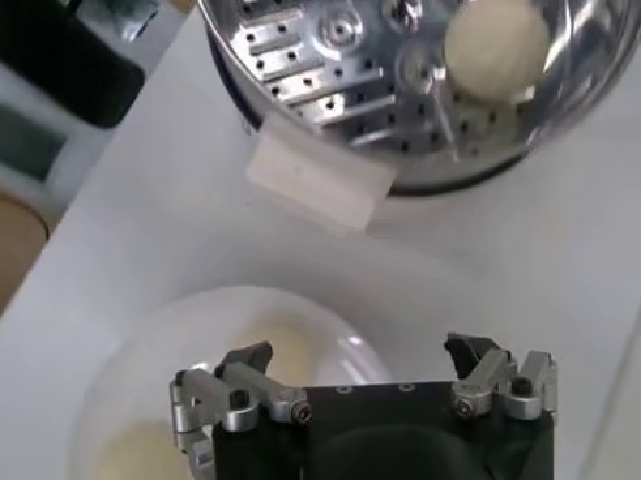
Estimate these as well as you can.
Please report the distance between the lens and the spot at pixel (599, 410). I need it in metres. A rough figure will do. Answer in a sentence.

Seen from the camera, the spot at pixel (599, 410) lies at a depth of 0.45 metres.

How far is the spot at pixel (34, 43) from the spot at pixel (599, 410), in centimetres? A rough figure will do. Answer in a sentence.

The 3D distance between the spot at pixel (34, 43) and the spot at pixel (599, 410) comes to 105 centimetres.

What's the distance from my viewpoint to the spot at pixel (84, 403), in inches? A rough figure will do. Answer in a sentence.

Relative to the camera, the spot at pixel (84, 403) sits at a depth of 16 inches.

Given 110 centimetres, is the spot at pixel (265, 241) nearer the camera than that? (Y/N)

Y.

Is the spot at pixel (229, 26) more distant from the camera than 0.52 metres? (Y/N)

N.

